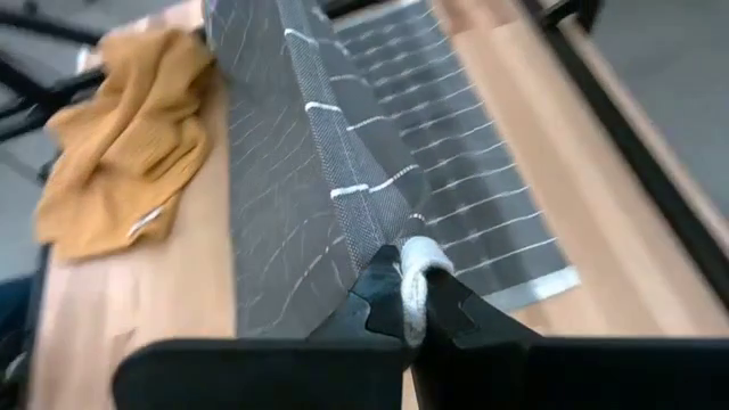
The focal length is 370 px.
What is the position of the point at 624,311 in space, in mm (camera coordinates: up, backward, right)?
(-99, -337, 241)

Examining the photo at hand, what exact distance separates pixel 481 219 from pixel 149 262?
410 mm

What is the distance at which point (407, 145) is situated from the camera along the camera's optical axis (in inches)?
17.60

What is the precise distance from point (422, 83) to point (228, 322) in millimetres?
379

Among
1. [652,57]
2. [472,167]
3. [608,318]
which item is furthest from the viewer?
[652,57]

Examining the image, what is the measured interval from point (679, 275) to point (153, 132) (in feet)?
2.012

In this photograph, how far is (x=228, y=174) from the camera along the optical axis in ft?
1.631

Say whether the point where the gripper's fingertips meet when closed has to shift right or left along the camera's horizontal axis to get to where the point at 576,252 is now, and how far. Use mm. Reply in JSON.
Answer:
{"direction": "right", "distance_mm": 203}

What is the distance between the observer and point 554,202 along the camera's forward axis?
391 millimetres

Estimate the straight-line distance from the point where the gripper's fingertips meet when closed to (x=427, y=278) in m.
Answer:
0.027

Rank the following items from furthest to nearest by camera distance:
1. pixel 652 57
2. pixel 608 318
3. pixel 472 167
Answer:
pixel 652 57 → pixel 472 167 → pixel 608 318

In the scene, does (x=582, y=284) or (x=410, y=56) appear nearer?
(x=582, y=284)

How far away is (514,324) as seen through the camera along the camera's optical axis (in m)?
0.064

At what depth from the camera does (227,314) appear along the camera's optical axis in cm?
42.0

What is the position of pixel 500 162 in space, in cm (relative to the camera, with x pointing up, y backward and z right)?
(4.8, -42.0, 15.7)

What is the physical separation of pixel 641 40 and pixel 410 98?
1251 mm

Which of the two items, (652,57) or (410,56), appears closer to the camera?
(410,56)

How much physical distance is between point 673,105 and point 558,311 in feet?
3.887

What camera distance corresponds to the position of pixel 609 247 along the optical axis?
361 millimetres

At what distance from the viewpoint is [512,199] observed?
40.1 centimetres

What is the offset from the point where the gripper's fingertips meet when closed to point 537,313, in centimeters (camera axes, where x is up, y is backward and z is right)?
(-8.6, -24.4, 15.7)

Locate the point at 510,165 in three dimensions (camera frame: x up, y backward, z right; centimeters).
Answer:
(4.4, -41.7, 16.7)

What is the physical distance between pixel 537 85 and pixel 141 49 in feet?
1.654

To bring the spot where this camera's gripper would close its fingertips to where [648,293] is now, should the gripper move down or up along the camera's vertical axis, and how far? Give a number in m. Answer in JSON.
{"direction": "down", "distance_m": 0.064}

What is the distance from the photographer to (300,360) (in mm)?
34

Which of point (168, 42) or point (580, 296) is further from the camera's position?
point (168, 42)

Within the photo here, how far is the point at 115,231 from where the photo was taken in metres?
0.483
